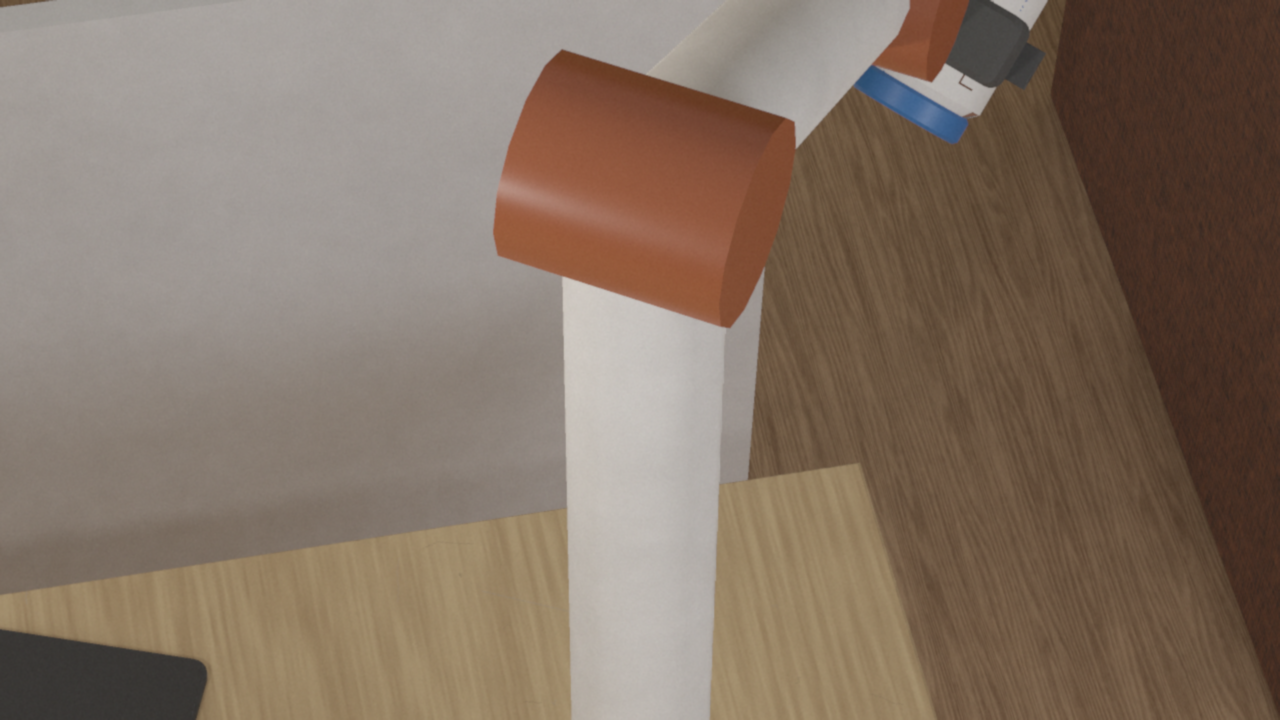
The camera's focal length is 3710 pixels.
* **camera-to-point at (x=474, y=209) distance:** 2.4 m
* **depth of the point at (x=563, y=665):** 2.1 m
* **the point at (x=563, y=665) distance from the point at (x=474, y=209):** 0.4 m
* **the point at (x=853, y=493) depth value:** 2.2 m
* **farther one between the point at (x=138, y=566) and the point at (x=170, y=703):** the point at (x=138, y=566)
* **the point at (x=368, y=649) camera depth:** 2.1 m
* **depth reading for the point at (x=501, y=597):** 2.1 m
